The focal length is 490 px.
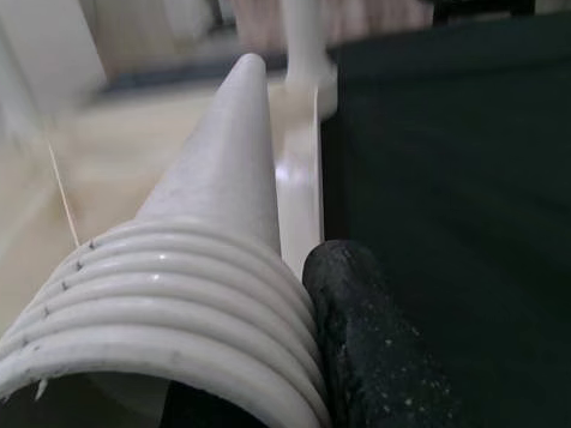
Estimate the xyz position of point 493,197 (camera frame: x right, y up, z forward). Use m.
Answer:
(0.129, 0.010, 0.311)

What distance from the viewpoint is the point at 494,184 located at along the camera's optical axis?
323 millimetres

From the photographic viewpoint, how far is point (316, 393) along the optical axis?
6.2 centimetres

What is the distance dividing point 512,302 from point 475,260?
3.2cm

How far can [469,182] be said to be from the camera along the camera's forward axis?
0.33 meters

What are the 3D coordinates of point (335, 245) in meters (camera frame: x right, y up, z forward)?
(0.009, -0.006, 0.092)

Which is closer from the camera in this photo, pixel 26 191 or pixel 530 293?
pixel 530 293

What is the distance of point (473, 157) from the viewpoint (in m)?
0.35

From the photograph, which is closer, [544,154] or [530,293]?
[530,293]

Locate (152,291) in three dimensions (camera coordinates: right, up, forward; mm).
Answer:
(-17, -10, 61)

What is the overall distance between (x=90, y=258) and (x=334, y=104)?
0.41m

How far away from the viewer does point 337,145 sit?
390 mm

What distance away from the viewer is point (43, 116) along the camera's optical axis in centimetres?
45.7

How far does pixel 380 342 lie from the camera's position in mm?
63

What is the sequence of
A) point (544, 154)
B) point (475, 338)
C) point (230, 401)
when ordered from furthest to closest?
1. point (544, 154)
2. point (475, 338)
3. point (230, 401)

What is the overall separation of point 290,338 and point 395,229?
23.8 centimetres

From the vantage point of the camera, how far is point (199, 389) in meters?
0.06

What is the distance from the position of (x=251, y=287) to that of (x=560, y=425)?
0.18 meters

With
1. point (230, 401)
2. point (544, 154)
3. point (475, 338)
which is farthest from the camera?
point (544, 154)

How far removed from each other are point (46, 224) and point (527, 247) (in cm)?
29.8

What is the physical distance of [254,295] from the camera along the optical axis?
0.07 metres

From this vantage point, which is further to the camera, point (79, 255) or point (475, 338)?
point (475, 338)

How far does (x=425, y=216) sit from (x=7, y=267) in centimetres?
25.6
